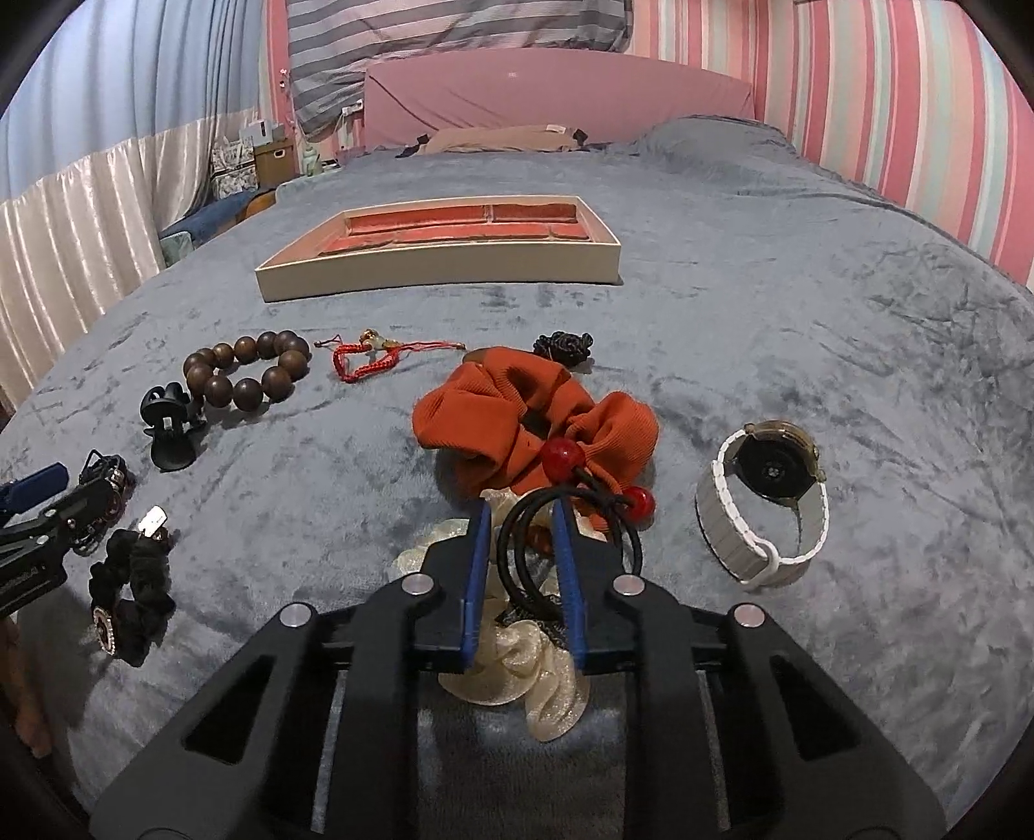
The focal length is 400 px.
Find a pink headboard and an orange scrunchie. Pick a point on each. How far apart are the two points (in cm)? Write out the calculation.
Pink headboard: at (615, 97), depth ≈ 141.6 cm
Orange scrunchie: at (472, 415), depth ≈ 14.4 cm
Difference in the image plane ≈ 155.5 cm
Depth difference = 141.6 − 14.4 = 127.2 cm
Distance = √(difference in the image plane² + depth difference²) = √(155.5² + 127.2²) = 200.9 cm
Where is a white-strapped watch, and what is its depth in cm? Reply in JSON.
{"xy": [773, 456], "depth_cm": 15.6}
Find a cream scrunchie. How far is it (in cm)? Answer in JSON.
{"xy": [518, 660], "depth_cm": 9.0}
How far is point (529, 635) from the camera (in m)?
0.094
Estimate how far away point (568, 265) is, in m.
0.306
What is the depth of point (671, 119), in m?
1.332
